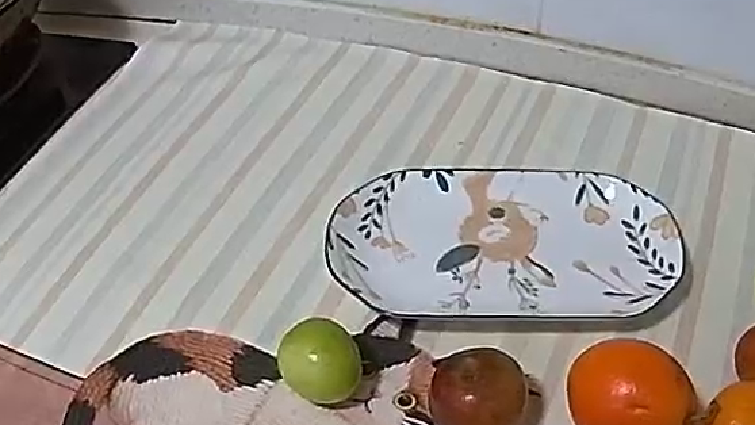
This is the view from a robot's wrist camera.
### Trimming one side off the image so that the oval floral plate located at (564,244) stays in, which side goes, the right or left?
Left

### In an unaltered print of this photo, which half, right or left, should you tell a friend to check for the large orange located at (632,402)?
Right

